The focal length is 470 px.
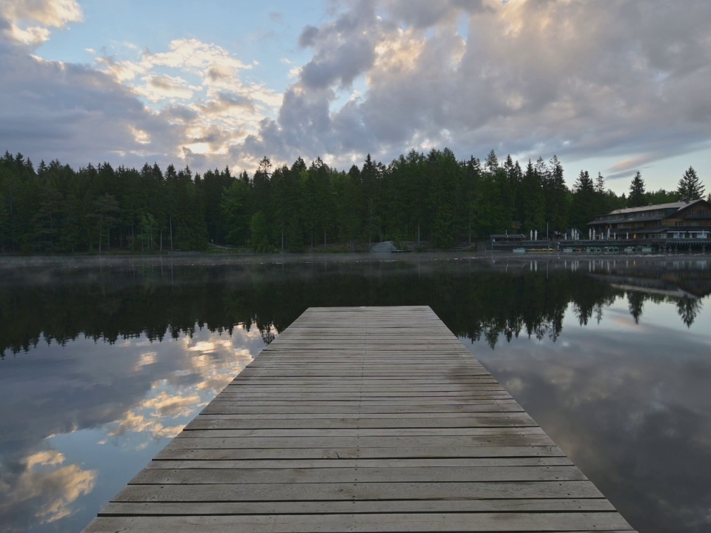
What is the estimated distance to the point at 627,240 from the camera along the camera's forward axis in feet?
231

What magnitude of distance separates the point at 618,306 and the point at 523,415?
49.4ft

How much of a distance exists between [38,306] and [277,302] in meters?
9.47

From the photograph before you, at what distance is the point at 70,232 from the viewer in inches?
2874

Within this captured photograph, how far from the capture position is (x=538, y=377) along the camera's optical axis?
8.84 m

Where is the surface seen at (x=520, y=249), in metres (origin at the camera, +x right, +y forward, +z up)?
(24.90, 70.50, 2.51)

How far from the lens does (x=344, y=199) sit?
77859 millimetres

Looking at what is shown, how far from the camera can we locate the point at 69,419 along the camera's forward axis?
7.28 metres

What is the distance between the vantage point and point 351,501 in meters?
3.29

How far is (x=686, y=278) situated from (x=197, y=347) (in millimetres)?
29426

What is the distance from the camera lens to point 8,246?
7671 centimetres

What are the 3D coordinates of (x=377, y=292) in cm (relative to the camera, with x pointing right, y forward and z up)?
(105, 2213, -120)

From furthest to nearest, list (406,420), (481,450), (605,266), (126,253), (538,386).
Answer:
(126,253)
(605,266)
(538,386)
(406,420)
(481,450)

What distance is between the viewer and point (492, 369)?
368 inches

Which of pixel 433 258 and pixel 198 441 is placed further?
pixel 433 258

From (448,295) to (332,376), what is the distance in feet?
48.3

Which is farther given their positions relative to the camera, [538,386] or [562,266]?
[562,266]

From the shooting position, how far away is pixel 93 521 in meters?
3.08

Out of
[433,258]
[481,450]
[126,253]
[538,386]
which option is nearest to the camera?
[481,450]

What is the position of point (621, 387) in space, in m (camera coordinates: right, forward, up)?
(4.66, 8.17, -2.12)

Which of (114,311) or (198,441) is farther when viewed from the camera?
(114,311)

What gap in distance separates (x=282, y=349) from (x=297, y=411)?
3.38m

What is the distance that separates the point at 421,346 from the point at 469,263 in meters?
37.5
